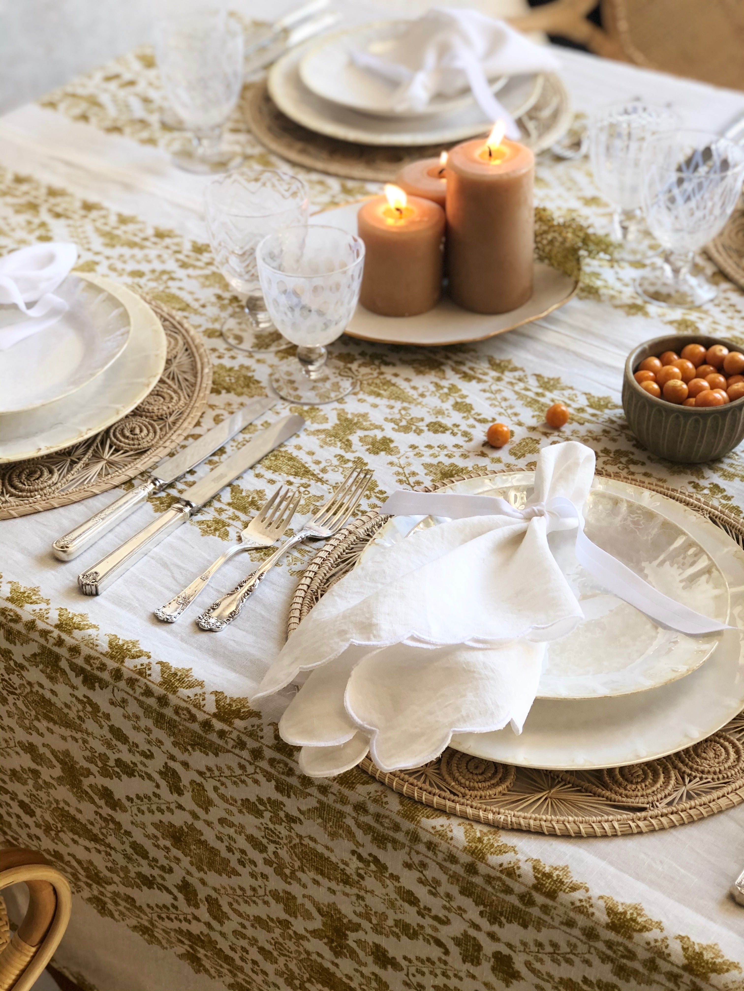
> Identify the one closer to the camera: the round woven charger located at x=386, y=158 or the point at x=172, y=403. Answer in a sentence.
Of the round woven charger located at x=386, y=158 and the point at x=172, y=403, the one in front from the camera's view is the point at x=172, y=403.
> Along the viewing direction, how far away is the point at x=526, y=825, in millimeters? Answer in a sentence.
The point at x=526, y=825 has a depth from the camera of 889 mm.
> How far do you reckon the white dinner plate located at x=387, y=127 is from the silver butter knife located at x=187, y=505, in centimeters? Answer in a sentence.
The straight-line distance between the white dinner plate located at x=387, y=127 and the silver butter knife located at x=187, y=505 is 58.6 cm.
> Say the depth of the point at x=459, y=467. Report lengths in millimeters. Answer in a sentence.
Measured from the camera, the point at x=459, y=467 is 1113 mm away.
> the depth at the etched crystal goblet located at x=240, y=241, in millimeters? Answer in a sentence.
The distance between the lens and the etched crystal goblet located at x=240, y=241 is 1198 mm.
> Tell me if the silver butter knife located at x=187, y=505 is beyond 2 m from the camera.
no
